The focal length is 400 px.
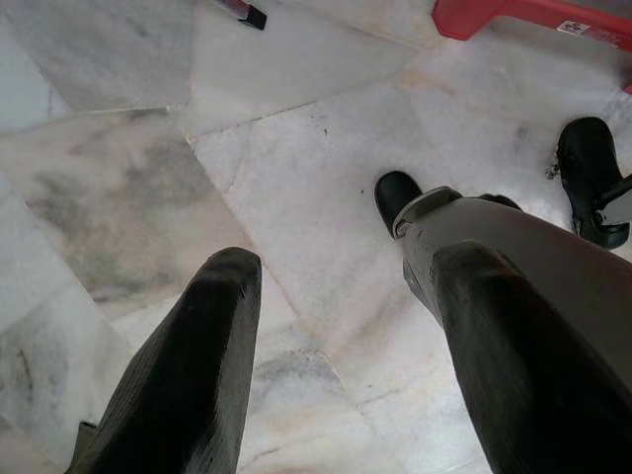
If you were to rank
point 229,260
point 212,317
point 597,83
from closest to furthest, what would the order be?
point 212,317 < point 229,260 < point 597,83

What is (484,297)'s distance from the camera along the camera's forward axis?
75mm

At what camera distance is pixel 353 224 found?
0.628 meters

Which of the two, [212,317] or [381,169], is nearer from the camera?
[212,317]

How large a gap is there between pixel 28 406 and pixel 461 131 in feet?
2.988

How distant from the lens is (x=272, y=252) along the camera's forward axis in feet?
2.108

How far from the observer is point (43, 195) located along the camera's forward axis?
0.647 meters

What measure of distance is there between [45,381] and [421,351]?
0.682 metres

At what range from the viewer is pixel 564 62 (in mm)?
566

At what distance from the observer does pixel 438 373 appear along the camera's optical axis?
2.185ft

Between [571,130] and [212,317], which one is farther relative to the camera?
[571,130]

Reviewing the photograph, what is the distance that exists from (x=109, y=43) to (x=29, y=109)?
0.170 meters

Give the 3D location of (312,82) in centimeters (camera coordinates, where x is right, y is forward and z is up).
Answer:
(-1.9, 58.5, 22.8)

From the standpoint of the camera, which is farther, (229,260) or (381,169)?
(381,169)

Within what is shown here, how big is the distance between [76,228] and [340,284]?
1.466ft

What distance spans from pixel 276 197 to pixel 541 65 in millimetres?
429

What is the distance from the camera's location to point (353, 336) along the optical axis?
0.662 metres

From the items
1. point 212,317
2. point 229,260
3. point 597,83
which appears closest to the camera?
point 212,317

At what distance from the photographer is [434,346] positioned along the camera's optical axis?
2.155ft

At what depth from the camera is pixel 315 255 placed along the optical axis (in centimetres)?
64.0

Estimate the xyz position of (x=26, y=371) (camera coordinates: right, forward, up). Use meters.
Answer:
(-0.552, 0.726, -0.246)

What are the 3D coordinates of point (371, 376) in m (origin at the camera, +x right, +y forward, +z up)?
(0.078, 0.675, -0.234)

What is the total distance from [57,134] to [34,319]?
33.1cm
